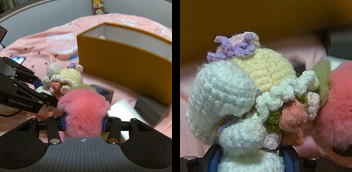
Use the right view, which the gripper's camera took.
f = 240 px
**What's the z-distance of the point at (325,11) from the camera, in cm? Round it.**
Around 30 centimeters.

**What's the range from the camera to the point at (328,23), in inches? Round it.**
Close to 13 inches.

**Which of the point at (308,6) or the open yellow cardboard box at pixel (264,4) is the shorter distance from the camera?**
The open yellow cardboard box at pixel (264,4) is nearer the lens.

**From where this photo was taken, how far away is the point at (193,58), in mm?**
It's 244 millimeters away.

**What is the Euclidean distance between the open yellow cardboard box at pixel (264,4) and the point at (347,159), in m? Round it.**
roughly 0.17 meters

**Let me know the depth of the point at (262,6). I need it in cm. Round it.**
Maybe 24 centimeters.

